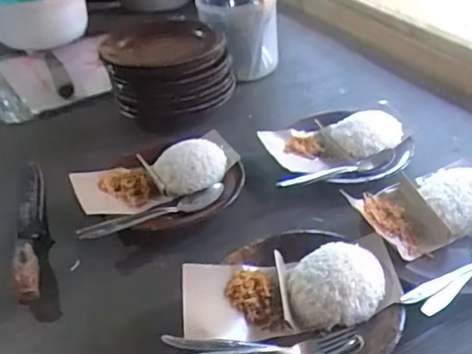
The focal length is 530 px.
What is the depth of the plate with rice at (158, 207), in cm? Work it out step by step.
Opposite edges: (78, 238), (219, 133)
Actual size ≈ 22.9 cm
Size in pixels = sqrt((219 - 78)^2 + (238 - 133)^2) = 176 px
Distance from the camera = focal length * actual size / size in pixels = 530 * 22.9 / 176 = 69.0 cm
